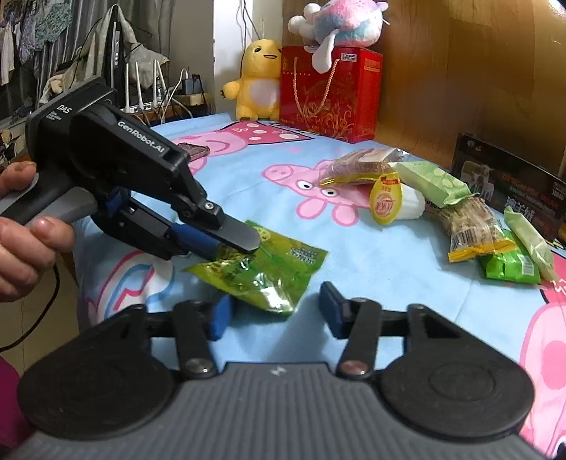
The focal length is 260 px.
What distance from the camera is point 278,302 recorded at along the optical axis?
13.2cm

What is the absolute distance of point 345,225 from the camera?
212 millimetres

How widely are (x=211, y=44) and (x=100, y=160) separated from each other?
755mm

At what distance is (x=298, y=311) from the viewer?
0.445ft

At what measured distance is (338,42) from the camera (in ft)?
1.286

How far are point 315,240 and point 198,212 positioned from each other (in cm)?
9.5

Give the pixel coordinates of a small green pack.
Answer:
[509,266]

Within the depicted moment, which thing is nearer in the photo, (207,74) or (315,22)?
(315,22)

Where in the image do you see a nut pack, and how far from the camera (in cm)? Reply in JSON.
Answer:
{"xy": [467, 222], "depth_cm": 17.0}

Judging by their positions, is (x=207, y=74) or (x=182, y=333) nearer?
(x=182, y=333)

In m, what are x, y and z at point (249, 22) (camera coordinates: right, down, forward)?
(-0.089, -0.666, 0.664)

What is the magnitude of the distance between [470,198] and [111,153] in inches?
10.76

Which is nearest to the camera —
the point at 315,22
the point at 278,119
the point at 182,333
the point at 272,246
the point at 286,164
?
the point at 182,333

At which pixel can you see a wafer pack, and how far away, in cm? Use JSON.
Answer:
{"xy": [360, 164], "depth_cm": 24.7}

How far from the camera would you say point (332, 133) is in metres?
0.498

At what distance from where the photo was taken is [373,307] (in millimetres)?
88

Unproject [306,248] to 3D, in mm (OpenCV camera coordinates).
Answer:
(17, 13, 156)

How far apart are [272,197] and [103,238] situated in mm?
162

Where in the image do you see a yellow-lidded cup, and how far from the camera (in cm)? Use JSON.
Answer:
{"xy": [387, 201], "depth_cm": 20.7}

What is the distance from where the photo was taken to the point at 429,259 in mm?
174

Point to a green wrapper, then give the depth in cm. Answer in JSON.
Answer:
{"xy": [433, 182], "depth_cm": 20.4}

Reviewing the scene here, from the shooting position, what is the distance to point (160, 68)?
712 mm

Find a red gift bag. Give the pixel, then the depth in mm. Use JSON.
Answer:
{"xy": [332, 92], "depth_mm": 455}
